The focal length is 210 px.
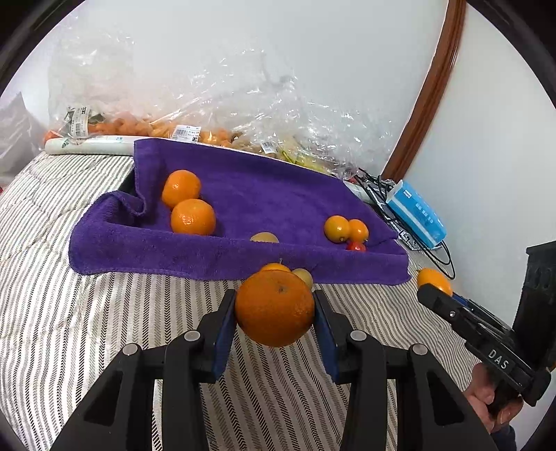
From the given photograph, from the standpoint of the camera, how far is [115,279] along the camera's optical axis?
13.0cm

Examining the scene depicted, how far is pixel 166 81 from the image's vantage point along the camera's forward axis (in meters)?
0.280

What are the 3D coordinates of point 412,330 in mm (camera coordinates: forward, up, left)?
(197, -105, -162)

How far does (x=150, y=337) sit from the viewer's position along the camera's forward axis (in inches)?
4.39

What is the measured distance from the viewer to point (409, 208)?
0.385 meters

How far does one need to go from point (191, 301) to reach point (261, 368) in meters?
0.069

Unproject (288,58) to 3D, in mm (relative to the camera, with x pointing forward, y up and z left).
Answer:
(350, 411, -30)

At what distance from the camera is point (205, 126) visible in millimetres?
348

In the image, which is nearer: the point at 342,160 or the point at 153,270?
the point at 153,270

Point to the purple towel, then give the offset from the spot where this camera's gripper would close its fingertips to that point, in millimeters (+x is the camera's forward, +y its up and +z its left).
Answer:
(264, 205), offset (144, 81, 13)

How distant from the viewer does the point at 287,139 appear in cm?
37.5

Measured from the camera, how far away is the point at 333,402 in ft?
0.378

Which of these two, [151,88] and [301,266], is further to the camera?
[151,88]

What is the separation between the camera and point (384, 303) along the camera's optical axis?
21.8 centimetres

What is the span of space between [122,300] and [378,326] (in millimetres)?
230

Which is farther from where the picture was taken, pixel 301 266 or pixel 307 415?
pixel 301 266

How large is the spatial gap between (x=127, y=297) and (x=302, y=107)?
0.448 m

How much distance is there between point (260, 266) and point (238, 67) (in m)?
0.377
